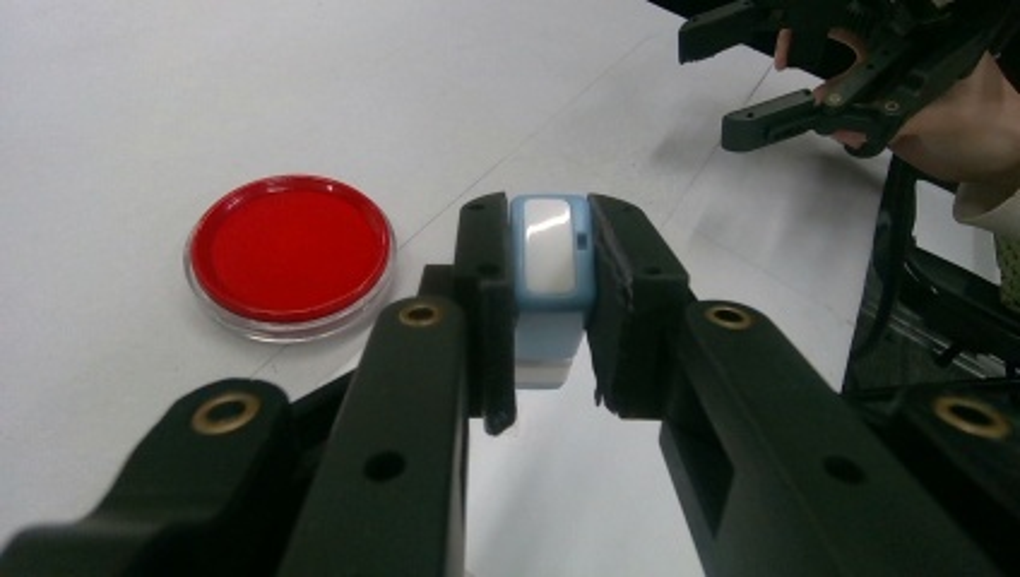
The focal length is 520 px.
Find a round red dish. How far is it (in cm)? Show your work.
Location: (289, 256)
Edge pixels: (188, 250), (388, 250)
Size in pixels = 388 - 188 = 200 px
Real size ~ 7.4 cm
Depth = focal length * real size / size in pixels = 520 * 7.4 / 200 = 19.2 cm
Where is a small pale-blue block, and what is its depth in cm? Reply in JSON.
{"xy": [552, 282], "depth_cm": 10.1}
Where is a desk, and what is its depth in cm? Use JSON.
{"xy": [145, 109], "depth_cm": 25.7}
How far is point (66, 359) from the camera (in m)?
0.180
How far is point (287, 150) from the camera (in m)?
0.260
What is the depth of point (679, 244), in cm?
27.5
